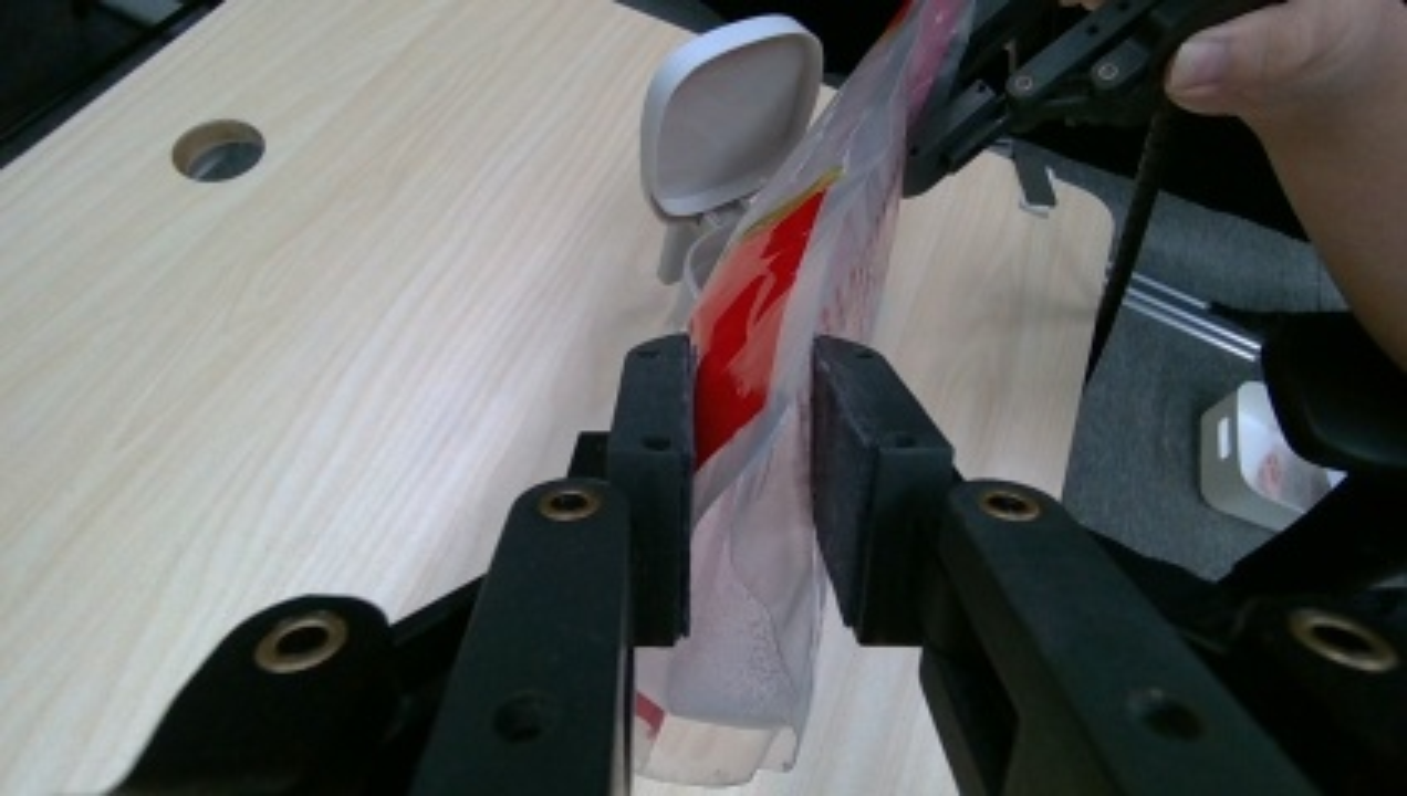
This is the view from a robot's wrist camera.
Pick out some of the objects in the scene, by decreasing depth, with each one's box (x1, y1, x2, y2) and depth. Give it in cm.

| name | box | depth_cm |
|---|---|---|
| white plastic container | [1201, 381, 1344, 531] | 104.4 |
| white plastic container | [640, 17, 823, 285] | 27.5 |

